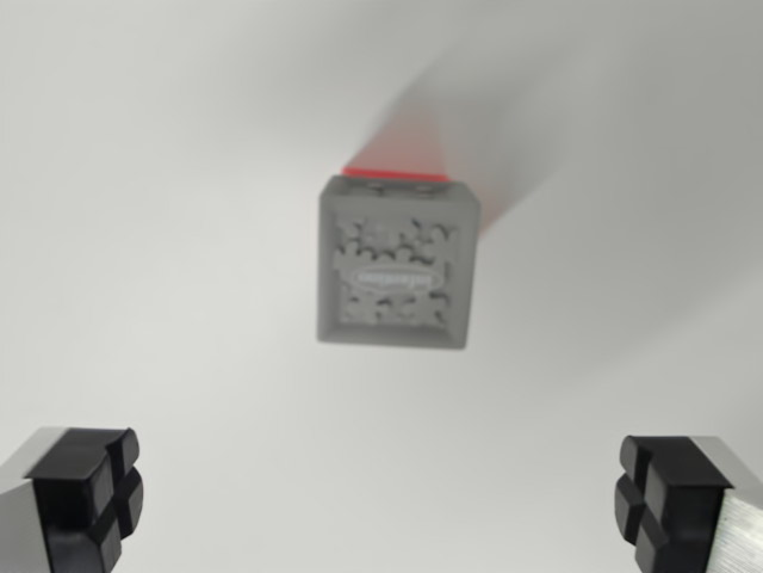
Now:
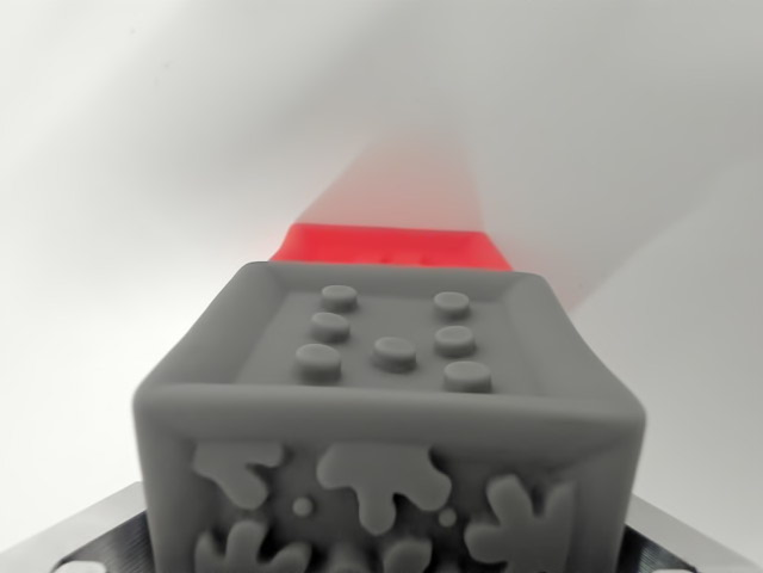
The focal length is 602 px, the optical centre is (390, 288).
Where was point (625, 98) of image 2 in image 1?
[518, 103]
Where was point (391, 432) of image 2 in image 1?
[399, 215]
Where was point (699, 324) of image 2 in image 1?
[564, 227]
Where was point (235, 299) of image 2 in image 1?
[335, 183]
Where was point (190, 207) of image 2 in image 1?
[286, 159]
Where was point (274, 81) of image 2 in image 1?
[335, 92]
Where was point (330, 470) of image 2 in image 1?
[379, 225]
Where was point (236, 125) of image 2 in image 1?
[314, 115]
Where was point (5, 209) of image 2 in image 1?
[186, 159]
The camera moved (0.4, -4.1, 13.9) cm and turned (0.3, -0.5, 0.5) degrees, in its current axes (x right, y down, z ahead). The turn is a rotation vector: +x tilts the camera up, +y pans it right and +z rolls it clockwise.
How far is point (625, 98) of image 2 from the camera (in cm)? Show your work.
In image 1: (518, 103)
Lens distortion: small
With the camera's turn undone = (518, 103) rotated by (-0.3, 0.5, -0.5) degrees = (522, 105)
Shift in x = 522 - 625 = -103 px
Pixels from centre = 522 - 390 = 132 px
Depth = (focal length * move right - pixels from centre * move ahead) / shift = (602 * 0.4 - 132 * 13.9) / (-103) = (240.8 - 1834.8) / (-103) = -1594 / (-103) = 15.5 cm
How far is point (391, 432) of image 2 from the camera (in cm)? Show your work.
In image 1: (399, 215)
Lens distortion: small
With the camera's turn undone = (399, 215) rotated by (-0.3, 0.5, -0.5) degrees = (404, 218)
Shift in y = 218 - 432 = -214 px
Pixels from centre = 218 - 288 = -70 px
Depth = (focal length * move down - pixels from centre * move ahead) / shift = (602 * (-4.1) - (-70) * 13.9) / (-214) = (-2468.2 - (-973)) / (-214) = -1495.2 / (-214) = 7.0 cm
